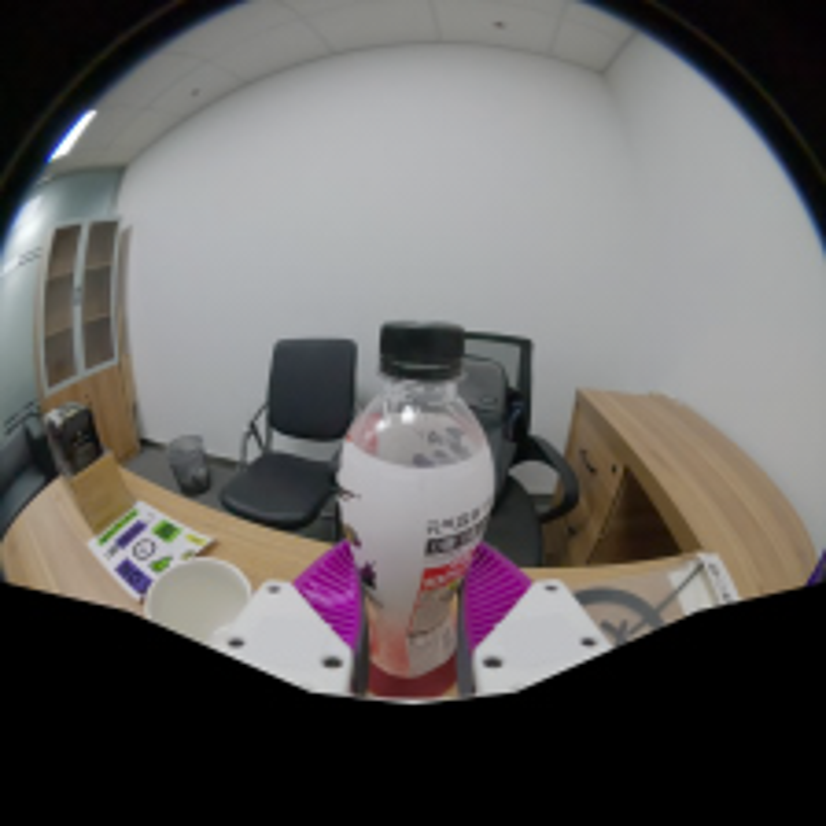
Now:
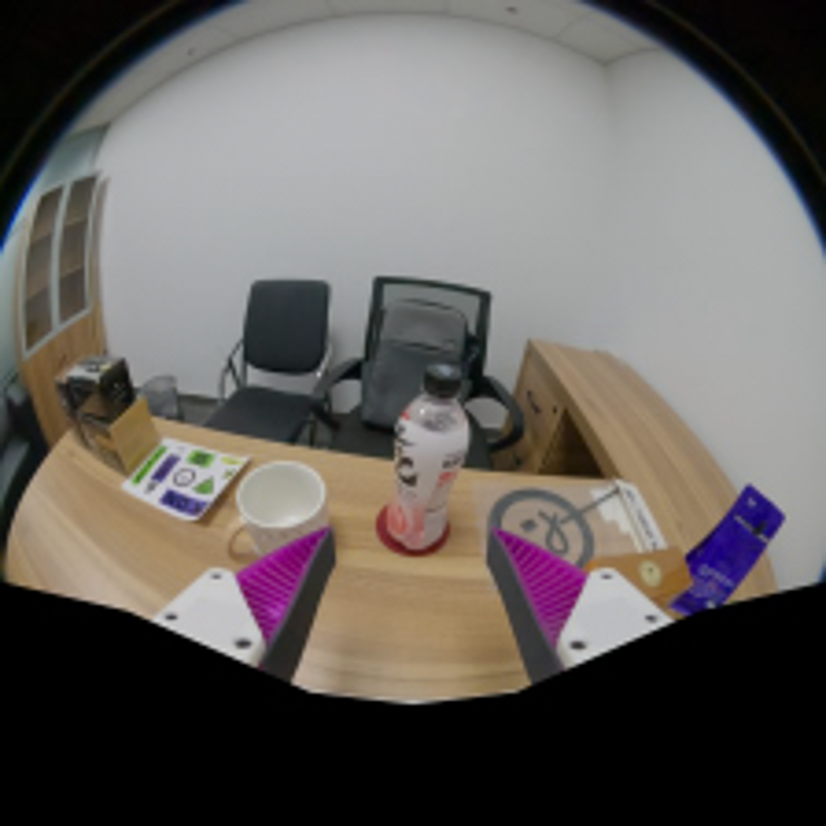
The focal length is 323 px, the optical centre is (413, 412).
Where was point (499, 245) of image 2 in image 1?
[535, 288]
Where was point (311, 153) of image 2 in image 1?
[329, 202]
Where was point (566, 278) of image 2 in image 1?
[609, 317]
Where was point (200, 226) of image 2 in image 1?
[223, 282]
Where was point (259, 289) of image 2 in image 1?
[282, 348]
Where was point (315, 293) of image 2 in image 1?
[340, 352]
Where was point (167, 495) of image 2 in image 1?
[123, 565]
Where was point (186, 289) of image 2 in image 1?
[212, 348]
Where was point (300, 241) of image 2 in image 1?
[325, 298]
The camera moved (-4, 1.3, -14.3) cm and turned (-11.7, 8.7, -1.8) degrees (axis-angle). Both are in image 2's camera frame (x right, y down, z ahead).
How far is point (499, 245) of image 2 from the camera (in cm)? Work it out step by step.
Same point in image 1: (535, 288)
Lens distortion: too large to triangulate
Estimated depth ~ 127.2 cm
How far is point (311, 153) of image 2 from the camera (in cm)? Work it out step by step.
Same point in image 1: (329, 202)
Lens distortion: too large to triangulate
Estimated depth ~ 104.8 cm
